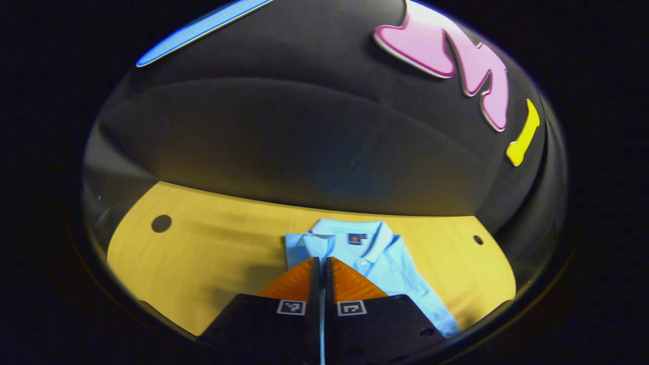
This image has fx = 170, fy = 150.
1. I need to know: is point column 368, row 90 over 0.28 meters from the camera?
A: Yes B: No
B
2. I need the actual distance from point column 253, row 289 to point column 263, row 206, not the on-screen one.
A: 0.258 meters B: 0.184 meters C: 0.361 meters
B
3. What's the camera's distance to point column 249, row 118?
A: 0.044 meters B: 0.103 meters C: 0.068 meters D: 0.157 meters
D
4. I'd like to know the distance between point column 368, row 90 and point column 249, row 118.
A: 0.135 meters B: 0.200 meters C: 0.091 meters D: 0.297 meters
A
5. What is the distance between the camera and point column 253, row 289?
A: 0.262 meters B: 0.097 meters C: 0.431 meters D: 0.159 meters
D
